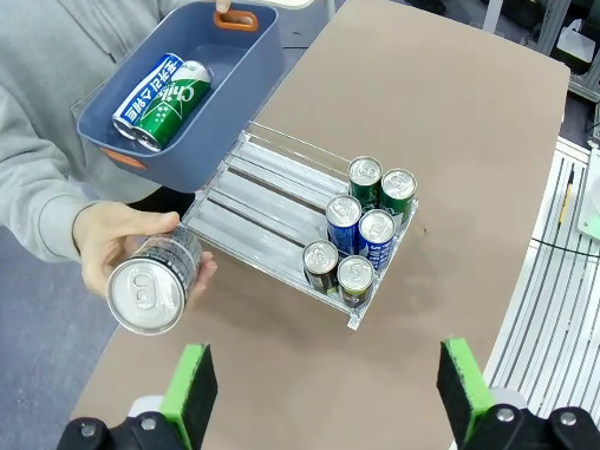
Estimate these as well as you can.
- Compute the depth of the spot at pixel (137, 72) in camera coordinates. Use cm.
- The depth is 57.2 cm.
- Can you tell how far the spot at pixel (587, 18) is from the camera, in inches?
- I'd say 62.4 in.
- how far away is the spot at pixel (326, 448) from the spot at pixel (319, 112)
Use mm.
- Just about 631 mm.
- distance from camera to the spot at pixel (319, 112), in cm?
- 85.2 cm.
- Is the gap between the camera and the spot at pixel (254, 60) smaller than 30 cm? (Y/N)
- N
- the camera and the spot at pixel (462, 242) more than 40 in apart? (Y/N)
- N
